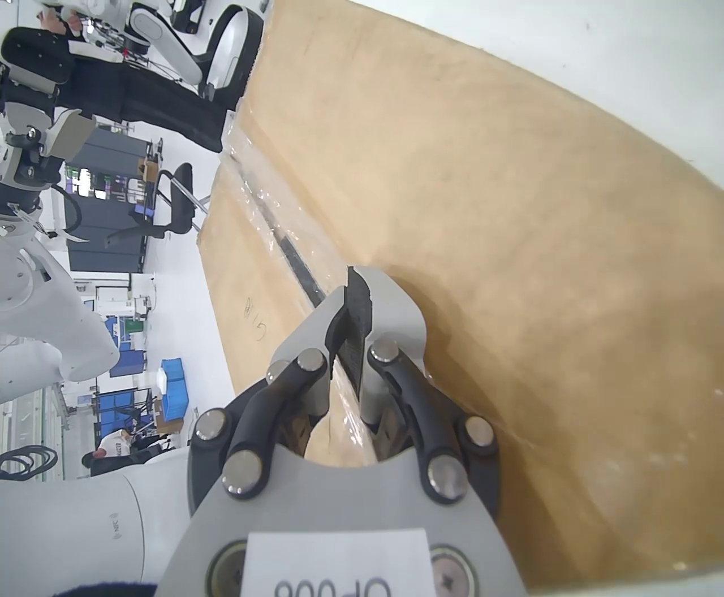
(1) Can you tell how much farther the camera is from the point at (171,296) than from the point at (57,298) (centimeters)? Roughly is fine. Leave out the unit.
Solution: 321
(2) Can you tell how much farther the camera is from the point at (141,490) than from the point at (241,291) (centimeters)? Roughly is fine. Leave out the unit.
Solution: 23
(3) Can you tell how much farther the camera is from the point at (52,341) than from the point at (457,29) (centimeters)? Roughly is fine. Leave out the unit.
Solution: 17
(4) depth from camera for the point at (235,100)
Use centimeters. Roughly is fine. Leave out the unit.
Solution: 177
